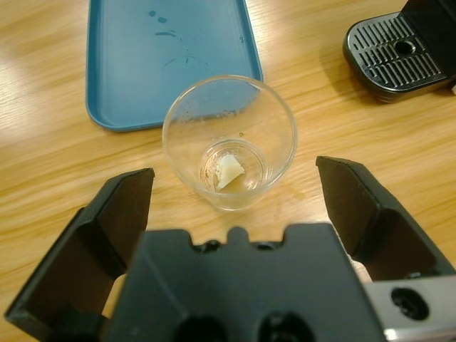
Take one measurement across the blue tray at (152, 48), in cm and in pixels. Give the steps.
True size ≈ 17.5 cm
Edges: (87, 65), (259, 65)
Size in pixels = 259 - 87 = 172 px
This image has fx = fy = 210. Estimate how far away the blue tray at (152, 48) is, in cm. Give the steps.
Distance = focal length · true size / size in pixels = 210 · 17.5 / 172 = 21.4 cm
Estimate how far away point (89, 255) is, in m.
0.074
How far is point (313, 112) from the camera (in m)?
0.207
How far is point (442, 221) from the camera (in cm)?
18.0
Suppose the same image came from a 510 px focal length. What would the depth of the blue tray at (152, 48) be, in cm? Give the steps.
Distance = focal length · true size / size in pixels = 510 · 17.5 / 172 = 51.9 cm
